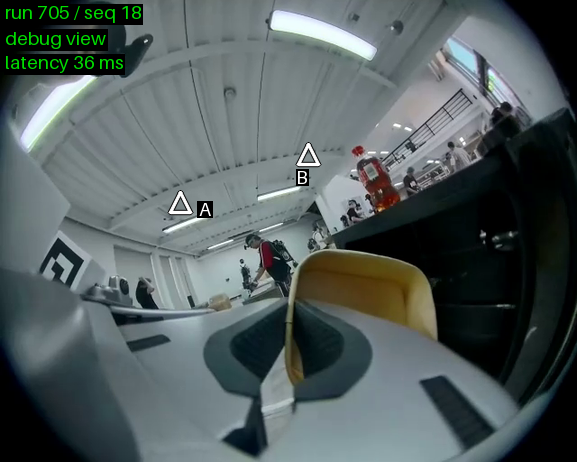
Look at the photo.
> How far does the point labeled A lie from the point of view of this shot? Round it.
About 2.4 metres
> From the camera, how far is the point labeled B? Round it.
About 2.8 metres
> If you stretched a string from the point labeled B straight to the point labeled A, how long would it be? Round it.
About 3.0 metres
